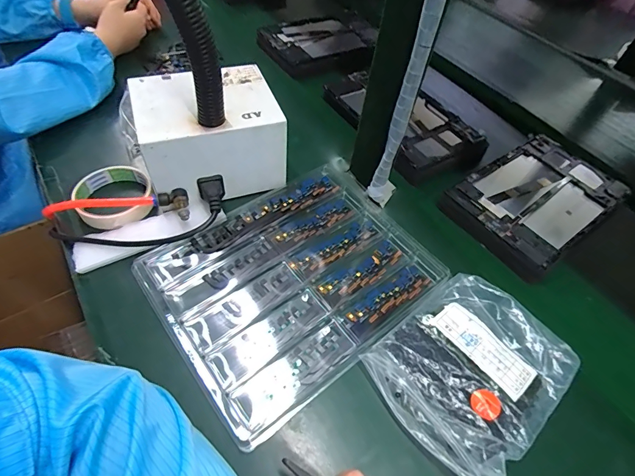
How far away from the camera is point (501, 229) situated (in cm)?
45.2

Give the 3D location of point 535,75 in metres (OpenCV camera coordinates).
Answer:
(0.724, -0.540, 1.227)

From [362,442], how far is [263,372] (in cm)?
10.4

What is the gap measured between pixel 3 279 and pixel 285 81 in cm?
64.3

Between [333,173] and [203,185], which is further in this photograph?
[333,173]

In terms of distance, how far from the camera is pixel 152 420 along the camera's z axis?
0.845 ft

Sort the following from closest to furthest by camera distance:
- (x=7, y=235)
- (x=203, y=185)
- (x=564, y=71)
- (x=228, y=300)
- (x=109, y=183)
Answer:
1. (x=228, y=300)
2. (x=203, y=185)
3. (x=109, y=183)
4. (x=7, y=235)
5. (x=564, y=71)

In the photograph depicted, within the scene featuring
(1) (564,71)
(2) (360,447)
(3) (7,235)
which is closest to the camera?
(2) (360,447)

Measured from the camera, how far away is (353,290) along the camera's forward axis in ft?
1.312

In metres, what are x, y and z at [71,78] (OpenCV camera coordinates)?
(-0.357, -0.232, 0.536)

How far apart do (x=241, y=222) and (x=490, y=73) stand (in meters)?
1.253

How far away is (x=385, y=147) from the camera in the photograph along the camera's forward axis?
0.426 m

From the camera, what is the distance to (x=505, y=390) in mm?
335

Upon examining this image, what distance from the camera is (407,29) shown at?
1.099ft

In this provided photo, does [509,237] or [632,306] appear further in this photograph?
[632,306]

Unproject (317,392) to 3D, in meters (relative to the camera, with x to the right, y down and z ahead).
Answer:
(0.000, 0.138, 0.328)

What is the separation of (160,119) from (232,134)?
0.259ft

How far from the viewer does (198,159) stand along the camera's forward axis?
1.337ft

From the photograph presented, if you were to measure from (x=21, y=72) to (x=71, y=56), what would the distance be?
7.1cm

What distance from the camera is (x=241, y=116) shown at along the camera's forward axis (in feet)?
1.341

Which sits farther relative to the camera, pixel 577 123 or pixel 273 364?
pixel 577 123

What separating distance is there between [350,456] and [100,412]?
194 mm

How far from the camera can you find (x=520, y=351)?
0.356 metres
